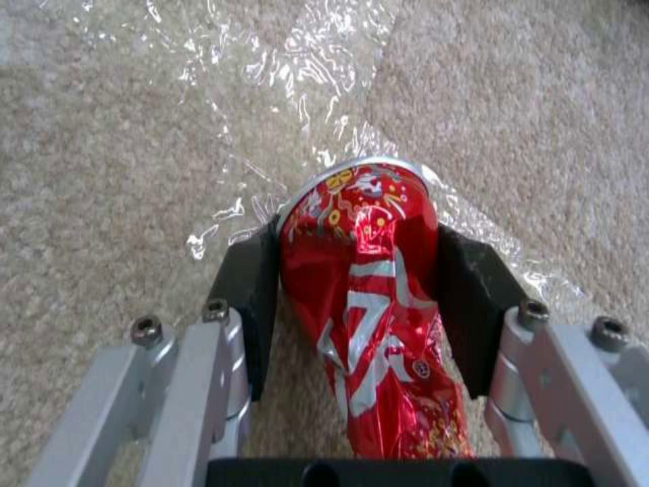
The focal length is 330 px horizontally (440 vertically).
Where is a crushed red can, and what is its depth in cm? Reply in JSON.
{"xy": [359, 230], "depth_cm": 10.0}
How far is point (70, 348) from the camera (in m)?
0.118
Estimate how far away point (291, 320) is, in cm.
14.3
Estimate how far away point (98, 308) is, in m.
0.123
